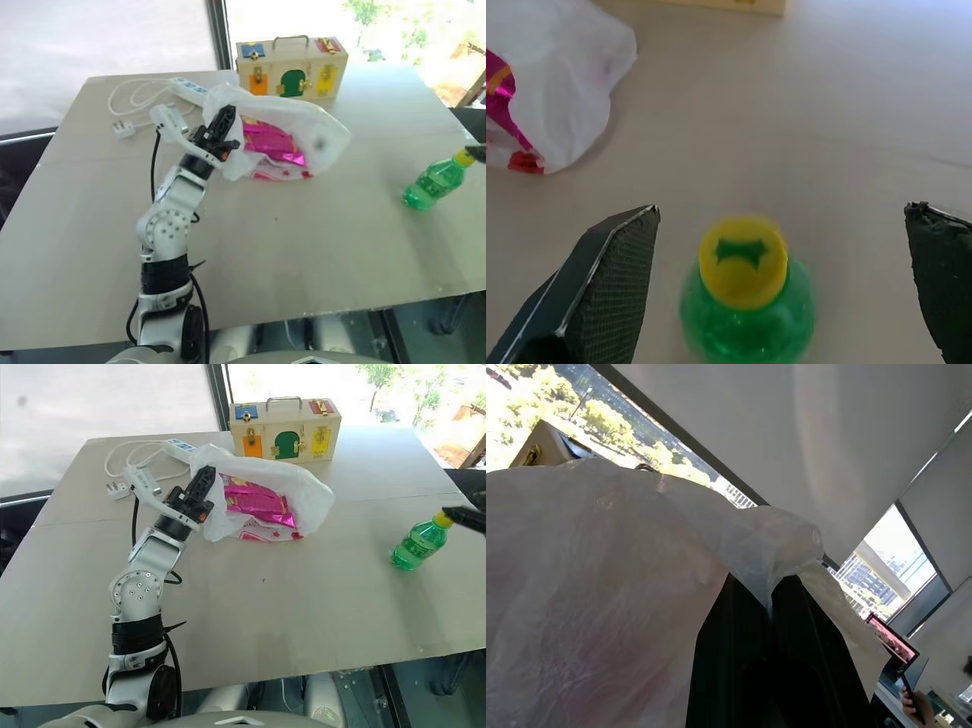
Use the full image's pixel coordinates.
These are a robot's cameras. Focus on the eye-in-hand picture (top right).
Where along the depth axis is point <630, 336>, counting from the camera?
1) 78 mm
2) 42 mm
1
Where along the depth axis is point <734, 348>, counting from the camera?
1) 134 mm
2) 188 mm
1
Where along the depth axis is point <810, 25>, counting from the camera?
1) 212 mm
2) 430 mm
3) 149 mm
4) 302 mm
2
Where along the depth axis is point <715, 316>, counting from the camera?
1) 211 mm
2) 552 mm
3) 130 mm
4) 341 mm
3
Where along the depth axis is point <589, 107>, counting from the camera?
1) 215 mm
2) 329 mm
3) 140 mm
2
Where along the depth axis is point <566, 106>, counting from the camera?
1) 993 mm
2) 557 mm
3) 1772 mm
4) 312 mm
4
